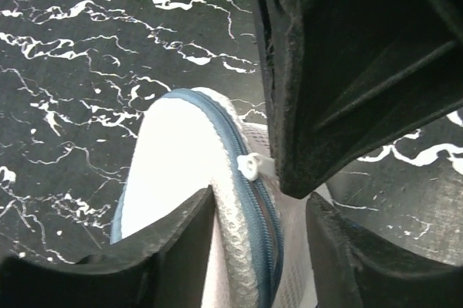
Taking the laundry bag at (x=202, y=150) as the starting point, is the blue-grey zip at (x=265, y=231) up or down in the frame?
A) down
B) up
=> A)
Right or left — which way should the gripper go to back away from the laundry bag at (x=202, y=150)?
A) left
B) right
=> B)
